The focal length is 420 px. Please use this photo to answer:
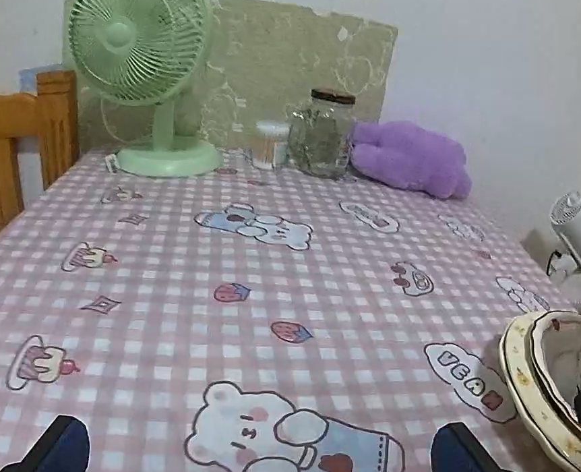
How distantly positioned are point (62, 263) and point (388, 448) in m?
0.318

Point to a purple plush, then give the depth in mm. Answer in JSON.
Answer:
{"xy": [412, 157], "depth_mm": 668}

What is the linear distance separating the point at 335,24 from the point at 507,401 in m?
0.623

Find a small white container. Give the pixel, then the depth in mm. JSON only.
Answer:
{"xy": [271, 143], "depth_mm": 635}

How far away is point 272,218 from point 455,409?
0.305m

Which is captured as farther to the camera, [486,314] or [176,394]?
[486,314]

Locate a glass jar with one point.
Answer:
[325, 133]

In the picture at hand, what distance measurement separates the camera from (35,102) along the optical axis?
0.619 m

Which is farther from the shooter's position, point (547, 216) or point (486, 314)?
point (547, 216)

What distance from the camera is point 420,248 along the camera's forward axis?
1.616ft

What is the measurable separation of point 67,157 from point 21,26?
0.282 m

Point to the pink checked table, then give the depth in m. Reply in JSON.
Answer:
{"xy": [227, 302], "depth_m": 0.335}

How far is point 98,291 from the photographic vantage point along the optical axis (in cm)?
31.8

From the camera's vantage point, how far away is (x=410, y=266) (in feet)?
1.475

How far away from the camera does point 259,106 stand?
0.708 meters

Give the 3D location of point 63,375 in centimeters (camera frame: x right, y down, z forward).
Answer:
(-15.1, 8.8, 23.4)

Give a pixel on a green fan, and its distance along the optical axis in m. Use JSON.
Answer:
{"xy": [146, 59], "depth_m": 0.458}

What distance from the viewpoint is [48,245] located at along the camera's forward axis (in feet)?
1.213

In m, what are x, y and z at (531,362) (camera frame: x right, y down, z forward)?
(0.180, 0.085, 0.259)

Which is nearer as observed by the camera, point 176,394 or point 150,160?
point 176,394

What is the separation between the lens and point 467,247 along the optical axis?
0.527 m

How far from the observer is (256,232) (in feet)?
1.500
